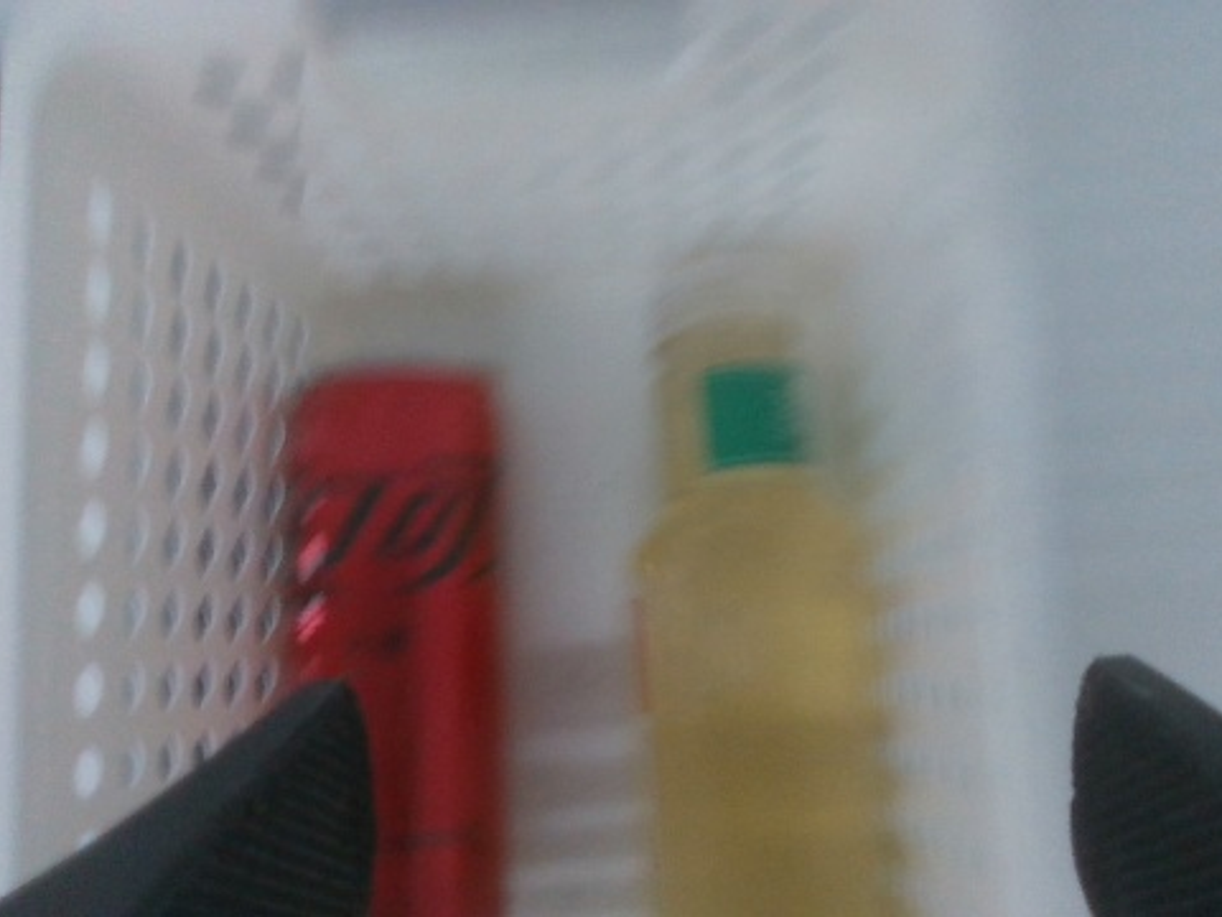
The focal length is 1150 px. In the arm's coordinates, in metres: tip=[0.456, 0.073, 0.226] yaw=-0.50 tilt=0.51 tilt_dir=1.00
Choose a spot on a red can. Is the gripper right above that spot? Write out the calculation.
Red can: at (395, 612)
Where the gripper would land: (688, 691)
Error right in the image ≈ -0.065 m
Error up in the image ≈ 0.019 m
Image right, in the arm's axes = (cos(yaw), sin(yaw)) = (cos(-0.50), sin(-0.50)) = (0.878, -0.479)
Image up, in the arm's axes = (-sin(yaw), cos(yaw)) = (0.479, 0.878)
Move = error right * image right + error up * image up = -0.065 * (0.878, -0.479) + 0.019 * (0.479, 0.878) = (-0.048, 0.048) m
Goal = tip + move = (0.456, 0.073) + (-0.048, 0.048) = (0.408, 0.121) m
Length of the move = sqrt((-0.048)^2 + 0.048^2) = 0.068 m
Lined up (within 0.02 m)? 0.068 >= 0.02, so no
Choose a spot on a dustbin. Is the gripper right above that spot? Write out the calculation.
Dustbin: at (176, 383)
Where the gripper would land: (688, 691)
Error right in the image ≈ -0.112 m
Error up in the image ≈ 0.071 m
Image right, in the arm's axes = (cos(yaw), sin(yaw)) = (cos(-0.50), sin(-0.50)) = (0.878, -0.479)
Image up, in the arm's axes = (-sin(yaw), cos(yaw)) = (0.479, 0.878)
Move = error right * image right + error up * image up = -0.112 * (0.878, -0.479) + 0.071 * (0.479, 0.878) = (-0.064, 0.116) m
Goal = tip + move = (0.456, 0.073) + (-0.064, 0.116) = (0.392, 0.189) m
Length of the move = sqrt((-0.064)^2 + 0.116^2) = 0.132 m
Lined up (within 0.02 m)? 0.132 >= 0.02, so no
